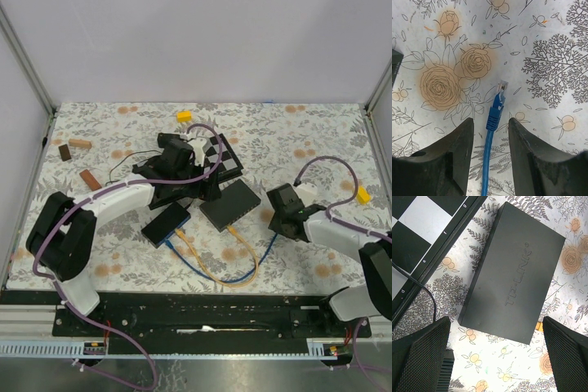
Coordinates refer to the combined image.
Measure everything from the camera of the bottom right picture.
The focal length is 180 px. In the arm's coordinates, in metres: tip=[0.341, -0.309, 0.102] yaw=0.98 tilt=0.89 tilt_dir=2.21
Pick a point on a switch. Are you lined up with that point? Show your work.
Switch: pixel (515, 273)
Where the gripper would land if lowered vertically: (477, 308)
Offset right in the picture ≈ 0.050 m
Offset up in the picture ≈ 0.042 m
Picture right, in the arm's axes = (cos(yaw), sin(yaw)) = (cos(0.98), sin(0.98)) = (0.557, 0.830)
Picture up, in the arm's axes = (-sin(yaw), cos(yaw)) = (-0.830, 0.557)
Move = offset right · picture right + offset up · picture up = 0.050 · (0.557, 0.830) + 0.042 · (-0.830, 0.557) = (-0.007, 0.065) m
New position = tip + move = (0.341, -0.309) + (-0.007, 0.065) = (0.334, -0.244) m
Length of the move = √((-0.007)² + 0.065²) = 0.065 m
Lined up (within 0.02 m)? 0.065 ≥ 0.02, so no
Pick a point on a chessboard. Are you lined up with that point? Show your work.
Chessboard: pixel (407, 245)
Where the gripper would land if lowered vertically: (477, 308)
Offset right in the picture ≈ -0.071 m
Offset up in the picture ≈ 0.065 m
Picture right, in the arm's axes = (cos(yaw), sin(yaw)) = (cos(0.98), sin(0.98)) = (0.557, 0.830)
Picture up, in the arm's axes = (-sin(yaw), cos(yaw)) = (-0.830, 0.557)
Move = offset right · picture right + offset up · picture up = -0.071 · (0.557, 0.830) + 0.065 · (-0.830, 0.557) = (-0.093, -0.023) m
New position = tip + move = (0.341, -0.309) + (-0.093, -0.023) = (0.248, -0.332) m
Length of the move = √((-0.093)² + (-0.023)²) = 0.096 m
Lined up (within 0.02 m)? 0.096 ≥ 0.02, so no
